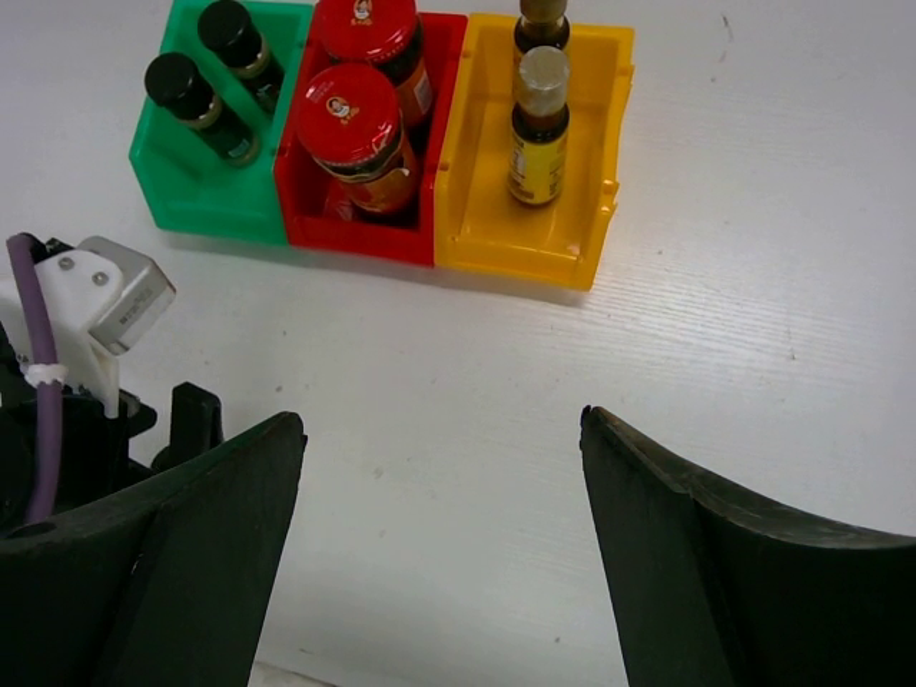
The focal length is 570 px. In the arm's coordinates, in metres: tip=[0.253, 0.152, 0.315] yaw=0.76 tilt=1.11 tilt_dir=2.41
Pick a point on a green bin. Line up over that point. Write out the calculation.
Green bin: at (193, 201)
Where the gripper would land: (512, 458)
Gap right in the picture ≈ -0.270 m
Gap up in the picture ≈ 0.224 m
Picture right, in the arm's axes = (cos(yaw), sin(yaw)) = (cos(0.76), sin(0.76)) = (0.725, 0.689)
Picture up, in the arm's axes = (-sin(yaw), cos(yaw)) = (-0.689, 0.725)
Move = gap right · picture right + gap up · picture up = -0.270 · (0.725, 0.689) + 0.224 · (-0.689, 0.725) = (-0.350, -0.024) m
Target = tip + move = (0.253, 0.152) + (-0.350, -0.024) = (-0.097, 0.128) m
Distance to move = √((-0.350)² + (-0.024)²) = 0.351 m
Lined up before the move (within 0.02 m)? 0.351 ≥ 0.02, so no
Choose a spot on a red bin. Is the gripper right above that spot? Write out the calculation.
Red bin: at (357, 236)
Where the gripper would land: (512, 458)
Gap right in the picture ≈ -0.110 m
Gap up in the picture ≈ 0.166 m
Picture right, in the arm's axes = (cos(yaw), sin(yaw)) = (cos(0.76), sin(0.76)) = (0.725, 0.689)
Picture up, in the arm's axes = (-sin(yaw), cos(yaw)) = (-0.689, 0.725)
Move = gap right · picture right + gap up · picture up = -0.110 · (0.725, 0.689) + 0.166 · (-0.689, 0.725) = (-0.194, 0.045) m
Target = tip + move = (0.253, 0.152) + (-0.194, 0.045) = (0.059, 0.197) m
Distance to move = √((-0.194)² + 0.045²) = 0.199 m
Lined up (within 0.02 m)? 0.199 ≥ 0.02, so no
